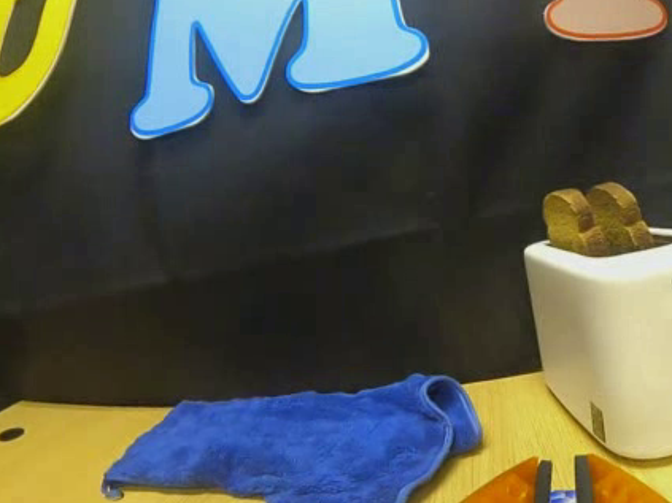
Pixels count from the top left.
Input: Tell me if the spot at x=375, y=475 is farther away than the spot at x=426, y=65. (yes/no)
Output: no
Input: Tell me if the spot at x=623, y=403 is farther away than the spot at x=493, y=227. (yes/no)
Output: no
Input: Could you estimate how far the spot at x=367, y=391 is from the camera? Report lengths in mm. Roughly is fine. Reply in plain English.
Output: 464mm, roughly.
Input: Give the 3D distance separating the spot at x=375, y=475 and the spot at x=426, y=65. Report lengths in mm. Roughly is fine. Reply in plain English.
Output: Roughly 449mm.
Input: Range to the spot at x=544, y=235? Report lengths in mm. Roughly is fine. Reply in plain English.
Output: 510mm from the camera.
Input: Is the spot at x=472, y=53 less than 1000mm away from where the picture was taken? (yes/no)
Output: yes
Input: Find the real distance, not the image one, between the spot at x=623, y=403 and the spot at x=544, y=235. Report lengths in mm. Roughly is fine. Reply in plain English.
Output: It's about 280mm.
